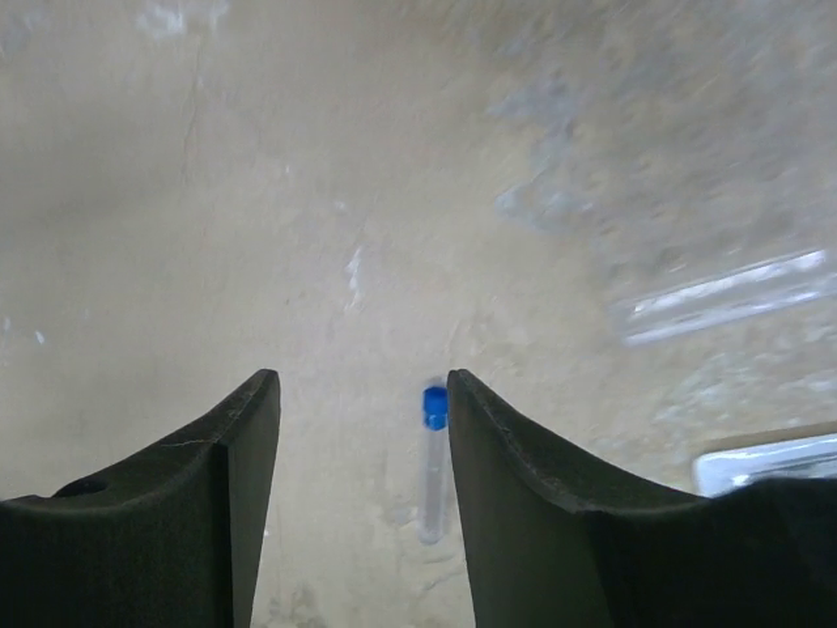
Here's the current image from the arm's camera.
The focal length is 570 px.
For alignment with the blue cap at (433, 393), is a rightward move of the end effector required?
yes
How far does the arm still need to advance before the fingertips are even with the blue cap at (433, 393)?
5.6 cm
